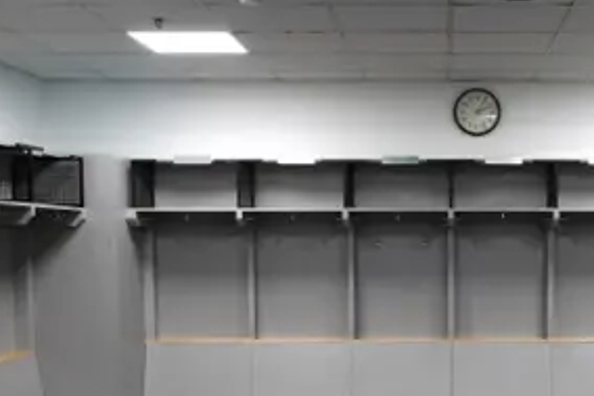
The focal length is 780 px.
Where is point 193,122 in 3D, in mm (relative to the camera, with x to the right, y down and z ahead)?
(-720, -524, 5923)

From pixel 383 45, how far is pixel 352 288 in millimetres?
1793

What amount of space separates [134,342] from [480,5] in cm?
329

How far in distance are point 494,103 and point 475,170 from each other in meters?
0.50

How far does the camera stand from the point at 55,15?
4340 mm

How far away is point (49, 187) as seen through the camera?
556 centimetres

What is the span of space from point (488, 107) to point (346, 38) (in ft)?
4.96

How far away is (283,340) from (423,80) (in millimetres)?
2131

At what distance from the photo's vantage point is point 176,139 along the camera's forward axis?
234 inches

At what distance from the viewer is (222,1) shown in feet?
13.0

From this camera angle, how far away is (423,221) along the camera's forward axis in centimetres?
566

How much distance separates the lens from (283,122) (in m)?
5.84

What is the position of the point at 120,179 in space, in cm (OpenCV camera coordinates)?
(-115, -11, 549)

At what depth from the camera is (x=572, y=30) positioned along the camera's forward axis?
421 cm

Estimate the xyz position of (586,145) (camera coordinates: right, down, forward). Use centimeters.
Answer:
(209, -39, 550)

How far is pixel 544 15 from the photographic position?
3969mm

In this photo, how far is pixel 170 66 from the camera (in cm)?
542

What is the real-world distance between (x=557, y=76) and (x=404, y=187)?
131cm
